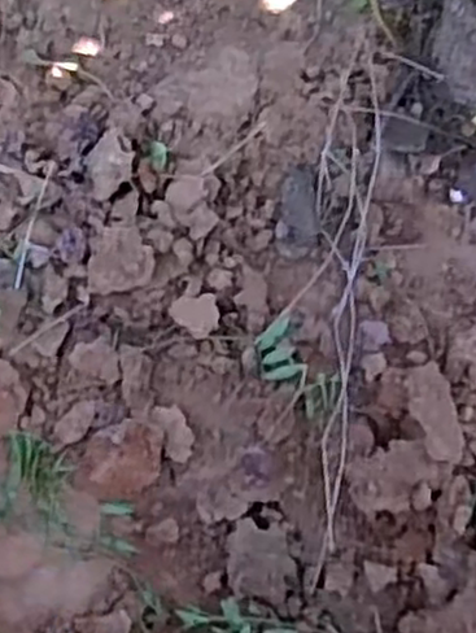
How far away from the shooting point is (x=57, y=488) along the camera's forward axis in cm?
53.8

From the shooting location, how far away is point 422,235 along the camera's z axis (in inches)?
22.84

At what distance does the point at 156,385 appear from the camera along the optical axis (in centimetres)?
54.8

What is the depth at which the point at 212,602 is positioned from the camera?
542mm

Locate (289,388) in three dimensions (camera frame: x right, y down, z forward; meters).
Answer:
(0.030, 0.041, 0.542)

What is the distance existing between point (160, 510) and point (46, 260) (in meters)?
0.162

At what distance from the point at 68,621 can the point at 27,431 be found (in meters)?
0.108

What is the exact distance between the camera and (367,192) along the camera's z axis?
56.5 centimetres

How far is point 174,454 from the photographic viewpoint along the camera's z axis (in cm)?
53.9

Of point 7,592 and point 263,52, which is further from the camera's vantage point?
point 263,52

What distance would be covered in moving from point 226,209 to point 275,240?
36 mm

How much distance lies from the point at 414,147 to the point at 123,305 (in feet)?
0.674

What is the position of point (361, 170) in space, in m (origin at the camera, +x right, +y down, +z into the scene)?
(0.076, -0.091, 0.567)

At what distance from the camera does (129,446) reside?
20.98 inches

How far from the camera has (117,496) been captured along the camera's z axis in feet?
1.779

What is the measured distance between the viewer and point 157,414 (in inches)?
21.23

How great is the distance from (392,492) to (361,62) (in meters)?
0.257

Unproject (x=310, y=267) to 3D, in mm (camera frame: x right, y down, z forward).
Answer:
(45, -31, 572)

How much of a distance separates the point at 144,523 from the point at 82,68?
0.286m
